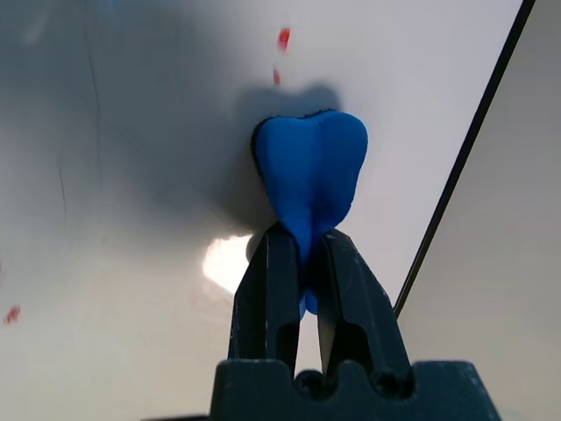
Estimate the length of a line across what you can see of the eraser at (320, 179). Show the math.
Actual span ≈ 3.2 cm
Endpoints: (269, 199), (362, 164)
Span in pixels = √((362 - 269)² + (199 - 164)²) = 99 px
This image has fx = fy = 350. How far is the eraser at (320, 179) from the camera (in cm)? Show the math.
Distance from the camera = focal length × actual span / span in pixels = 350 × 3.2 / 99 = 11.3 cm
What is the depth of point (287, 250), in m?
0.103
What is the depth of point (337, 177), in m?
0.112
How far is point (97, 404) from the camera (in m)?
0.149
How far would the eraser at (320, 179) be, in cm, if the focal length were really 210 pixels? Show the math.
Distance from the camera = focal length × actual span / span in pixels = 210 × 3.2 / 99 = 6.8 cm
